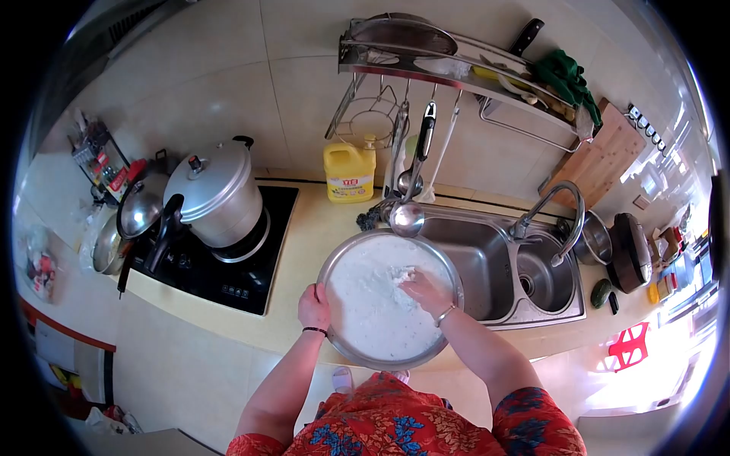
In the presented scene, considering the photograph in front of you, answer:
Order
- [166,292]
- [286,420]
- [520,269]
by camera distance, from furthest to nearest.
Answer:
[520,269], [166,292], [286,420]

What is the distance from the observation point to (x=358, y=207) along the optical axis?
765mm

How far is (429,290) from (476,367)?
19.2cm

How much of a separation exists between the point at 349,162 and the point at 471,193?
1.500ft

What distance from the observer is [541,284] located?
81.0 centimetres

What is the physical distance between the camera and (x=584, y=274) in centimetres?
65.9

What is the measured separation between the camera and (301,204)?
2.502 feet

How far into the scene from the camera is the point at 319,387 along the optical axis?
1.061 meters

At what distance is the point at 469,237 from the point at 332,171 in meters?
0.552

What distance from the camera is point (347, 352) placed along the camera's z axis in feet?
1.494

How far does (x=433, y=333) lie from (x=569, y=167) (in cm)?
68.0

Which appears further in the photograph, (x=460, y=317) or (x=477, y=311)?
(x=477, y=311)

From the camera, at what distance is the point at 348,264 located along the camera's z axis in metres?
0.565

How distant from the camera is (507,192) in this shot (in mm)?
756

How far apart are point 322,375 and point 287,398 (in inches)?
39.47

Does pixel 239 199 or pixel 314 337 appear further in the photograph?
pixel 239 199

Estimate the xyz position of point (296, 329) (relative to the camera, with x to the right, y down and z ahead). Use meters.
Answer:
(-0.196, 0.264, 0.562)

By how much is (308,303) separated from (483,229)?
66.1 centimetres

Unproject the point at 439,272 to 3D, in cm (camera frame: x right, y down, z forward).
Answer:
(17.4, 10.7, 56.5)

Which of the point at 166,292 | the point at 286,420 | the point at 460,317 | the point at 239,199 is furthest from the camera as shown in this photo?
the point at 166,292

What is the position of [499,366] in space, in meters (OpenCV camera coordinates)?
(0.209, 0.222, 0.289)

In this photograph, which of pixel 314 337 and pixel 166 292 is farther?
pixel 166 292

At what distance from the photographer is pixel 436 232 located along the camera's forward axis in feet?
2.859
